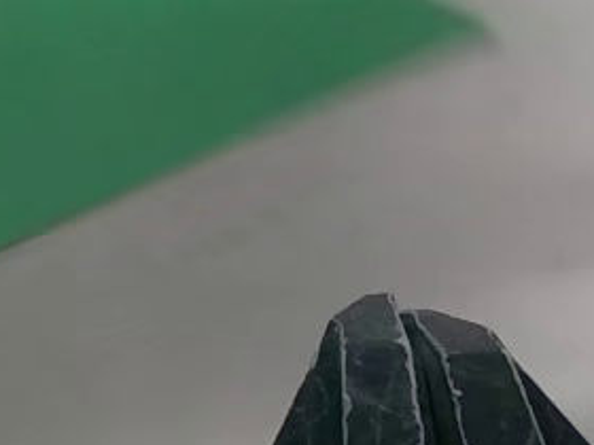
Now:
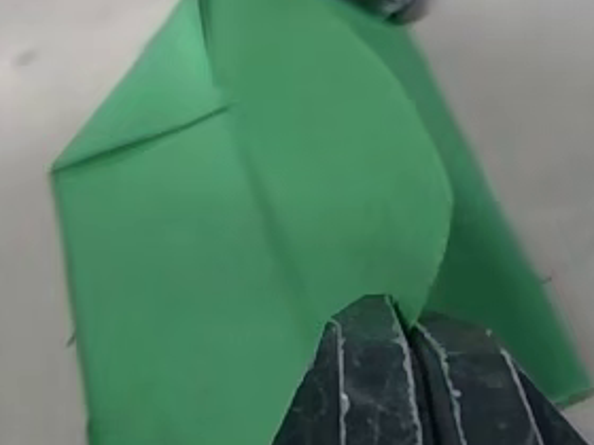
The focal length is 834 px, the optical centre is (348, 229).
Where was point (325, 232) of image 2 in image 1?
[1, 159]
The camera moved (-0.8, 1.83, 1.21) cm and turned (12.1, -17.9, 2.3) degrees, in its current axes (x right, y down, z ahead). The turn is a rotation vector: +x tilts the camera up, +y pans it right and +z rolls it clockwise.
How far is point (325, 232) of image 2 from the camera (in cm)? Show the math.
Same point in image 1: (1, 159)
Lens distortion: small
Without the rotation = (1, 159) rotated by (-12.1, 17.9, -2.3) degrees = (280, 344)
Disparity in y = 344 − 232 = 112 px
Pixels from centre = 344 − 229 = 115 px
Depth = (focal length × move down − pixels from centre × move ahead) / disparity = (834 × 1.83 − 115 × 1.21) / 112 = (1526.22 − 139.15) / 112 = 1387.07 / 112 = 12.4 cm
